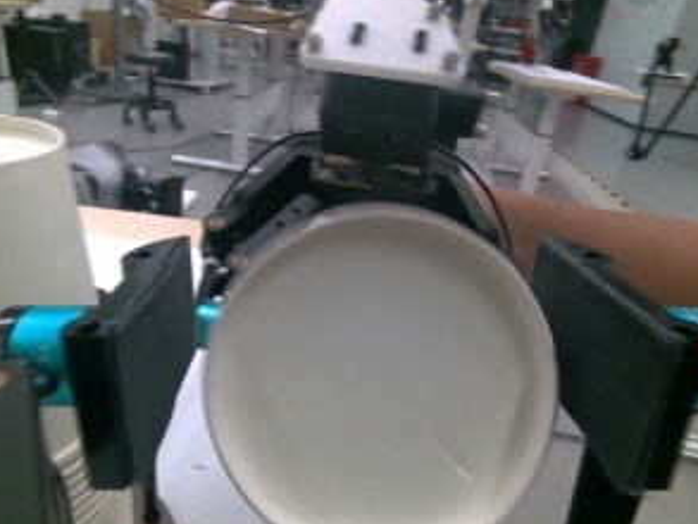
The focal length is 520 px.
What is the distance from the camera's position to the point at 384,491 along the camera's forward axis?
0.293ft

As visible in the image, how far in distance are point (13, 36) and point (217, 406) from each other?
157.09 inches

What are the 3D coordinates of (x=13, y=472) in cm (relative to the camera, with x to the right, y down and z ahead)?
(-3.5, 2.2, 5.1)

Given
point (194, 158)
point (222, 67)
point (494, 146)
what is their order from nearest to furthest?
point (194, 158), point (494, 146), point (222, 67)

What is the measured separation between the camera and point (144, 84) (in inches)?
156.26

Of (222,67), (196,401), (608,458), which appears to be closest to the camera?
(608,458)

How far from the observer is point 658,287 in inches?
13.88

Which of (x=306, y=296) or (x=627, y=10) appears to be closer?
(x=306, y=296)

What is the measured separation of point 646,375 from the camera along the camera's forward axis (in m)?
0.078

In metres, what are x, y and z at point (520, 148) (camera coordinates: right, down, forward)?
(1.001, -0.664, 3.104)

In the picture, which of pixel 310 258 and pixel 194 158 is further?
pixel 194 158

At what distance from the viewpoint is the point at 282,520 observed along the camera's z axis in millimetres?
86

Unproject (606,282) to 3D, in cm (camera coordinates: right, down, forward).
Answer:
(4.3, 0.3, 8.9)

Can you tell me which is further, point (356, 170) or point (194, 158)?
point (194, 158)

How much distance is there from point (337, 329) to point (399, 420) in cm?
1.9

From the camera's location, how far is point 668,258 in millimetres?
349

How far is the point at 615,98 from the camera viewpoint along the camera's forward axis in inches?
96.89

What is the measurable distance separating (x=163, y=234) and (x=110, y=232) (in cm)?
5.6

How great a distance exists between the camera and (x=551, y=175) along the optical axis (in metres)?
3.361

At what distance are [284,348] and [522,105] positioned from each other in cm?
339.8

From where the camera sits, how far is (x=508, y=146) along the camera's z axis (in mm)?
3275

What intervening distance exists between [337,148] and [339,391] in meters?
0.124

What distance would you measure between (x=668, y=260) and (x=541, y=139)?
255.7cm
